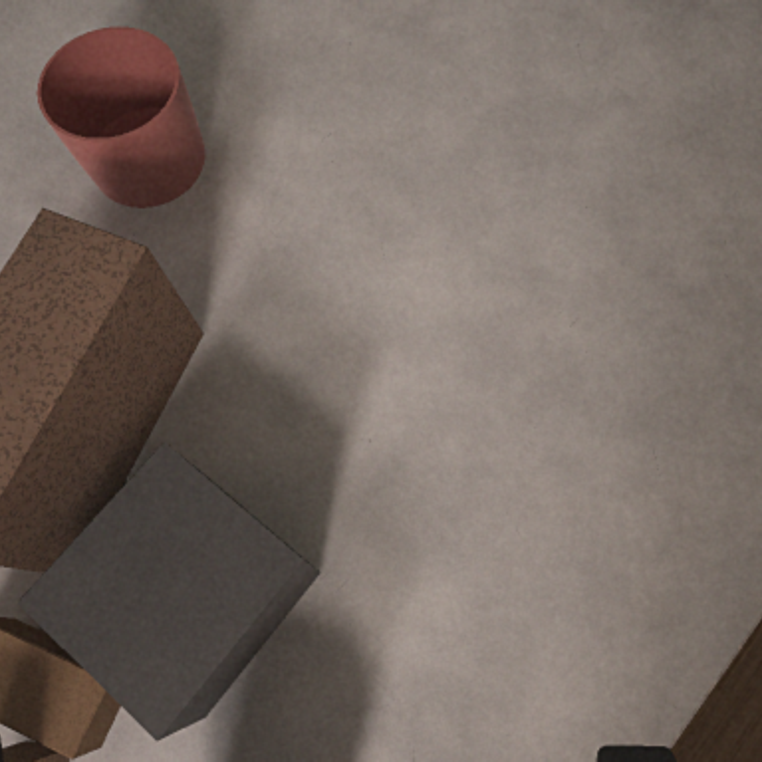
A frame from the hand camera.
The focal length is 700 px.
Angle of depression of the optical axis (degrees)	71
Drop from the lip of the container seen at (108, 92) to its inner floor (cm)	6
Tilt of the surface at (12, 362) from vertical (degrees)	90
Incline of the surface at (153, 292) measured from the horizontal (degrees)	90
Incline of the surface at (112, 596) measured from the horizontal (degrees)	0
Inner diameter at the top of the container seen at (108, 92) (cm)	7
